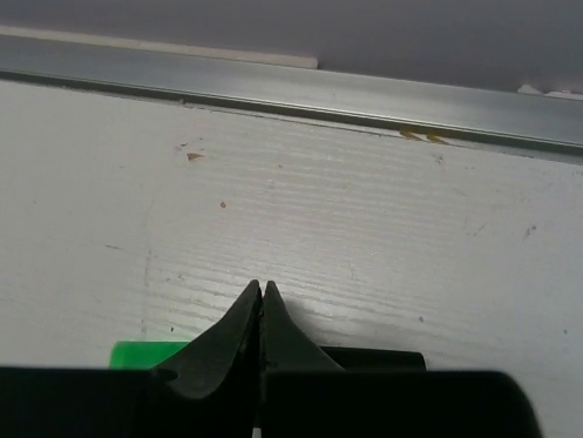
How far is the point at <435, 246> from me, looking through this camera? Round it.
0.17 m
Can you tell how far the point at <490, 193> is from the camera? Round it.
0.17 m
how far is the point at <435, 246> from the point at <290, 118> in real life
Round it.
0.08 m
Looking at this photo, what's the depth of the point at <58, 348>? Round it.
0.17 m
